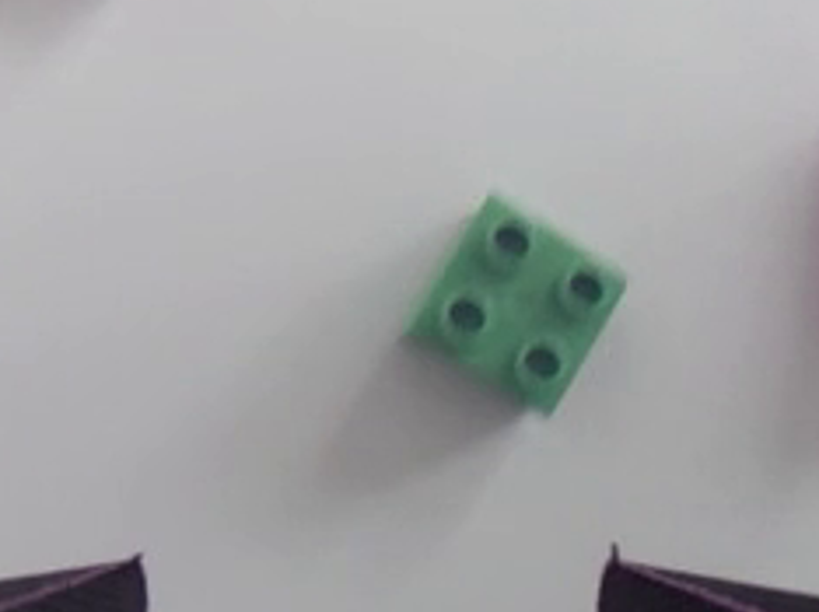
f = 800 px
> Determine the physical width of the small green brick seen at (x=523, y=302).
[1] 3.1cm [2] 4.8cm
1
